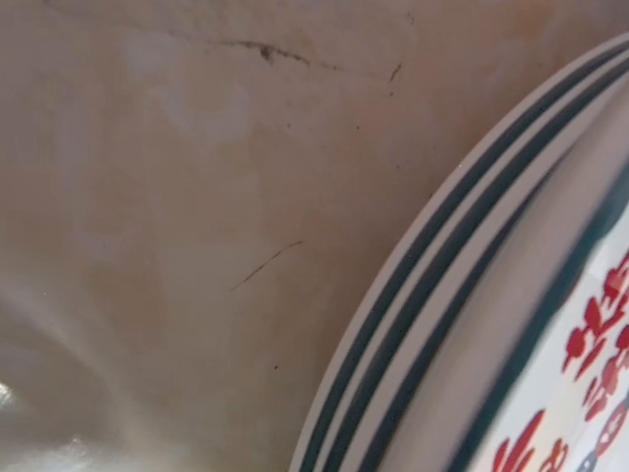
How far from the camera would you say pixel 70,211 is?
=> I'd say 90 millimetres.
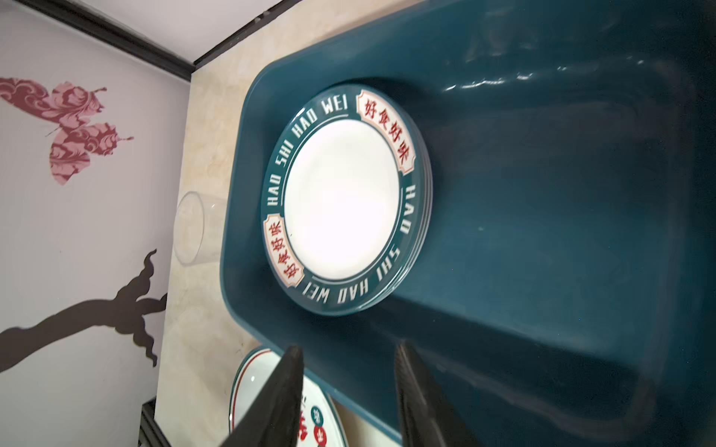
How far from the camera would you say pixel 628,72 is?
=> I'd say 147 millimetres.
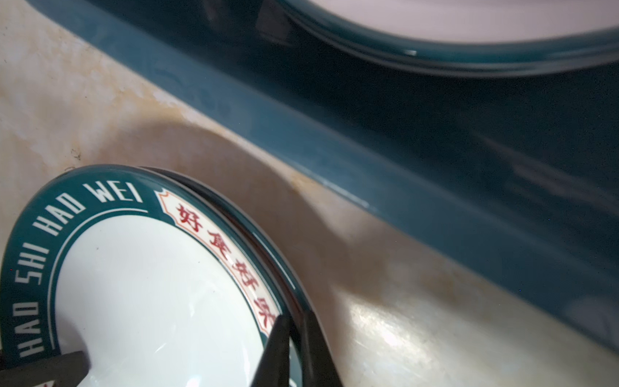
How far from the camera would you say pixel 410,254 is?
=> I'd say 108 millimetres.
